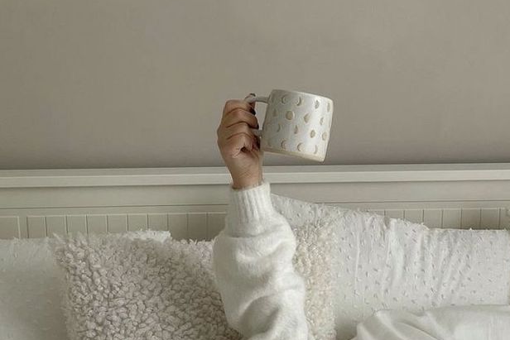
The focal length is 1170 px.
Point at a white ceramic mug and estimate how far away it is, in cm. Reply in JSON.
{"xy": [295, 123], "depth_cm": 152.2}
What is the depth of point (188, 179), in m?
1.968
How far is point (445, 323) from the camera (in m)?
1.701
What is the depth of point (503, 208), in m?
2.053
